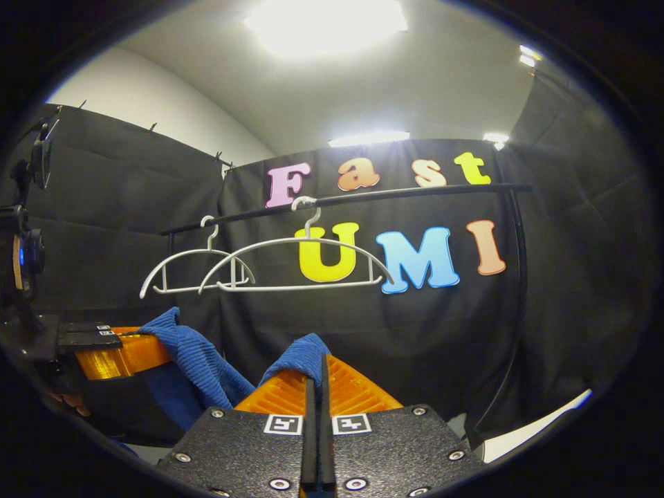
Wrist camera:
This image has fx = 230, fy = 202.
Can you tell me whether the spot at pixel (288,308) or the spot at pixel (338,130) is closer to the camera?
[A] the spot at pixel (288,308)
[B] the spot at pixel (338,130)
[A] the spot at pixel (288,308)
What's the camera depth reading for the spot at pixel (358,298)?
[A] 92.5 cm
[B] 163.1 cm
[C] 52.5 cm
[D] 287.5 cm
[A] 92.5 cm
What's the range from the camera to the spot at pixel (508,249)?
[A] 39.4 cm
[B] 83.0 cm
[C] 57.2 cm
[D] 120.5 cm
[B] 83.0 cm
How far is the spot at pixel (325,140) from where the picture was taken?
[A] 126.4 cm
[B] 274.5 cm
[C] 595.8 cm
[B] 274.5 cm
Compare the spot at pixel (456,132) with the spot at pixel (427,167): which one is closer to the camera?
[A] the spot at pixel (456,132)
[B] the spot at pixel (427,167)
[B] the spot at pixel (427,167)
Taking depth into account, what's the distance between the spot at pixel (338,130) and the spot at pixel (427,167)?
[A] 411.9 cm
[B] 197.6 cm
[B] 197.6 cm
